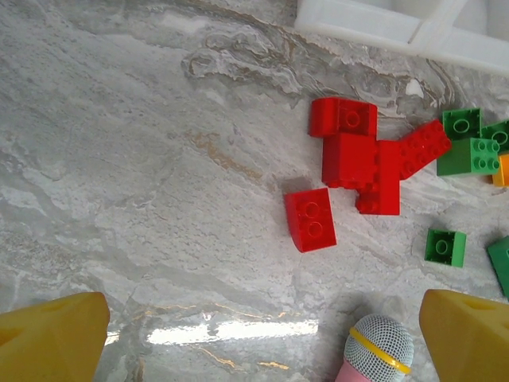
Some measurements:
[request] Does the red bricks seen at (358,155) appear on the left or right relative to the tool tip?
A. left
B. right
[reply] B.
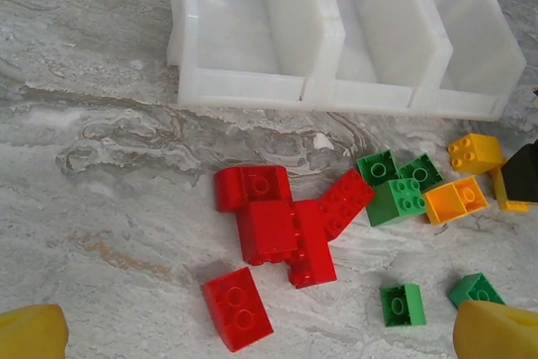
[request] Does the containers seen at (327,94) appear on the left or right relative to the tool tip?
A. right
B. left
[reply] A.
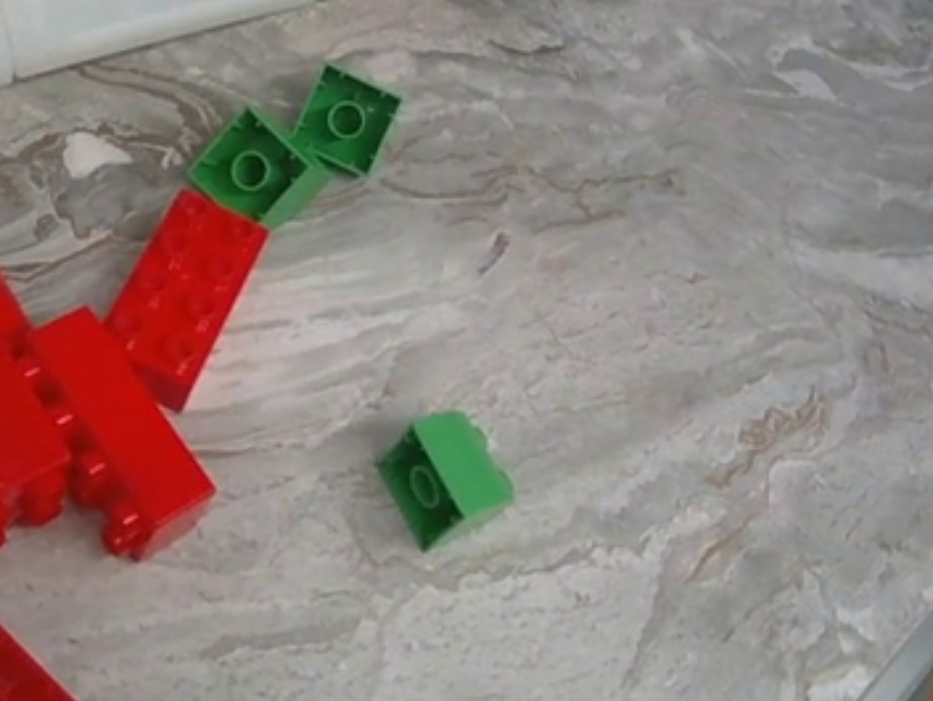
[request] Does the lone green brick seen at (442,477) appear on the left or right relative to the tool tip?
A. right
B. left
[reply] A.
